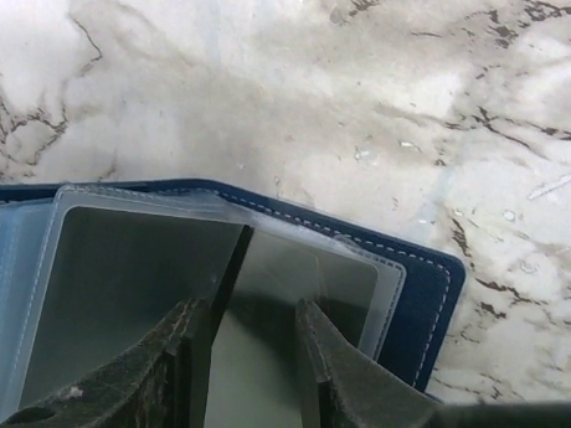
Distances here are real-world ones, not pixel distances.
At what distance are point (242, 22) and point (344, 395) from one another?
109mm

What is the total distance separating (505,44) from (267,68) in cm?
6.0

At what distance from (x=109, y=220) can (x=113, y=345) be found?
0.04 m

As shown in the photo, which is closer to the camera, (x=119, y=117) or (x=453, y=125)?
(x=453, y=125)

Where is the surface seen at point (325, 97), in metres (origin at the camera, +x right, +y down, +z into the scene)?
(0.011, -0.031, 0.146)

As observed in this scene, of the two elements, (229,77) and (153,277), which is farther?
(229,77)

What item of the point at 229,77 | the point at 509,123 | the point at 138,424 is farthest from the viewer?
the point at 229,77

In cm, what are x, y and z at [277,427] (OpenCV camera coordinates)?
(-0.3, 6.4, 15.9)

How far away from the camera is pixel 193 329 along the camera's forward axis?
0.12 meters

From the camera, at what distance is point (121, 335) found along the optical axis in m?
0.13

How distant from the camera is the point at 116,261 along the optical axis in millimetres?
121

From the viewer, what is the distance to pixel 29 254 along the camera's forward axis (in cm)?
11.0

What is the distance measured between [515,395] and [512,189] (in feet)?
0.18

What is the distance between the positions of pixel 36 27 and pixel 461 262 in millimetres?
151

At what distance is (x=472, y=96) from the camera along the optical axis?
0.437 feet

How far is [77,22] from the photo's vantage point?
17.0 centimetres

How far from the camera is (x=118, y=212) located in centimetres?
11.8

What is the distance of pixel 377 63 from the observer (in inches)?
5.50

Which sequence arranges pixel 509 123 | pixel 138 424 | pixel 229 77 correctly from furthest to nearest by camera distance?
pixel 229 77, pixel 509 123, pixel 138 424

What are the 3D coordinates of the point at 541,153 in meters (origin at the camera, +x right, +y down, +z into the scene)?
(0.061, -0.014, 0.130)

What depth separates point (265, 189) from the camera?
0.518 ft

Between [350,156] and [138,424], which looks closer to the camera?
[138,424]
